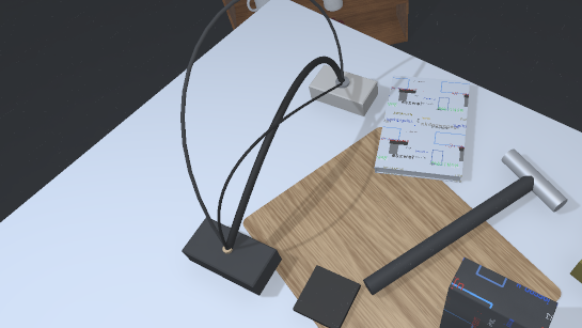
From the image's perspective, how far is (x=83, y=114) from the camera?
7.068ft

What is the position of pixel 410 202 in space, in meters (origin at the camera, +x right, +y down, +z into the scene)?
(0.184, 0.059, 0.718)

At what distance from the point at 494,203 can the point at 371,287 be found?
0.715 feet

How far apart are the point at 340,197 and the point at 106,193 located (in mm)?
391

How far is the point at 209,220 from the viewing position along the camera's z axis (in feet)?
2.17

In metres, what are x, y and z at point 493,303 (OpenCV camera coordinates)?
(0.200, 0.139, 0.451)

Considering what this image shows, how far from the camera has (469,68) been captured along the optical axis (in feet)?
6.23

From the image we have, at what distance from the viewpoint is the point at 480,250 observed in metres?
0.65

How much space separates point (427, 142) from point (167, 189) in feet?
1.42

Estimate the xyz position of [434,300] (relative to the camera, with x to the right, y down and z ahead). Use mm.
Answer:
(194, 186, 629)

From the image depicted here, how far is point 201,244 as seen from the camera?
0.71 metres

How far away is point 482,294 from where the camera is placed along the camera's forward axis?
45.8cm

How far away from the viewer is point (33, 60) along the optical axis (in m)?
2.42

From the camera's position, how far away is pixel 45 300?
2.472ft

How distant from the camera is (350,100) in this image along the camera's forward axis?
810mm

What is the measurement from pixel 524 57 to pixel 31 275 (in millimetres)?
1843
